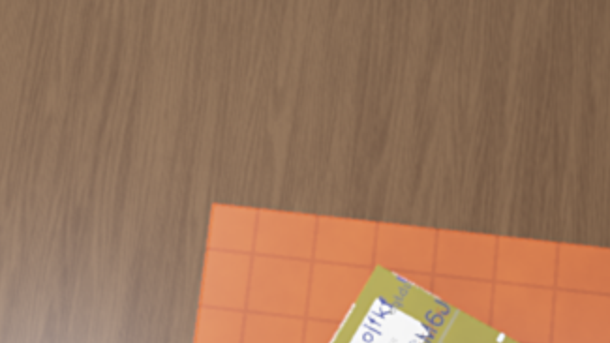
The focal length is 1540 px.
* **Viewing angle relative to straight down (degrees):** 21°
